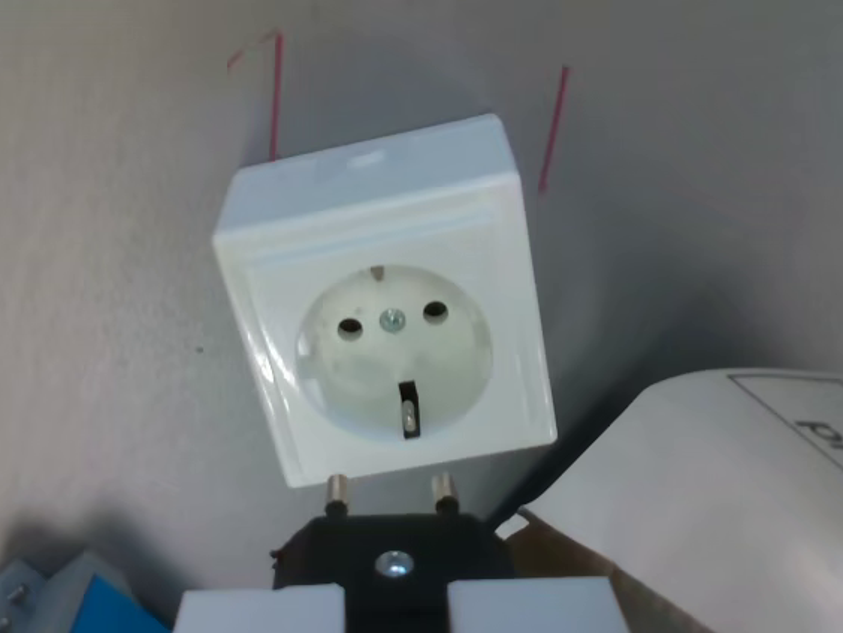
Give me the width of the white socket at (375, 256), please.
Roughly 0.059 m.
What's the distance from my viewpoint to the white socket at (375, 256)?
I'd estimate 0.173 m.
